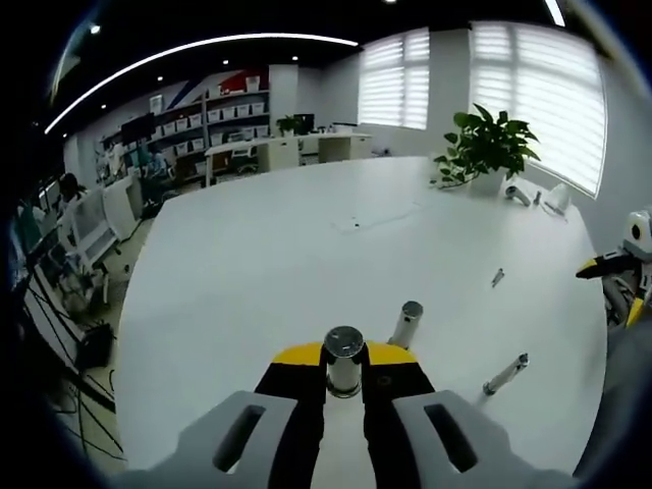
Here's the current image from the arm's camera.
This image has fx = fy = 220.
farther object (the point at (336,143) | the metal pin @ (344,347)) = the point at (336,143)
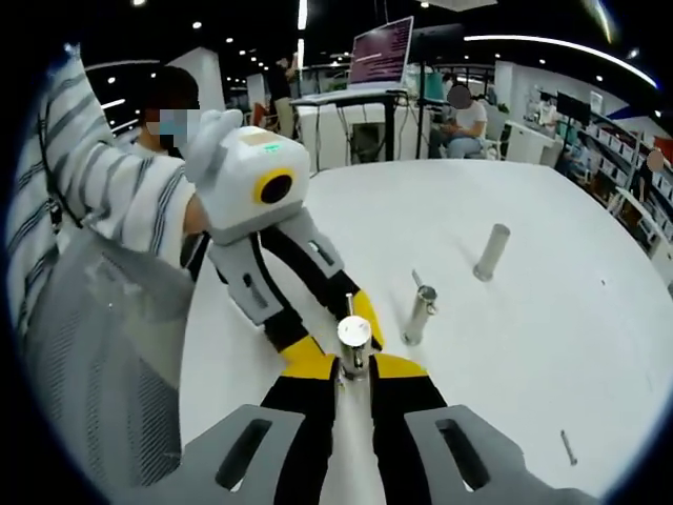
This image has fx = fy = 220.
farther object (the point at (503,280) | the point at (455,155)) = the point at (455,155)
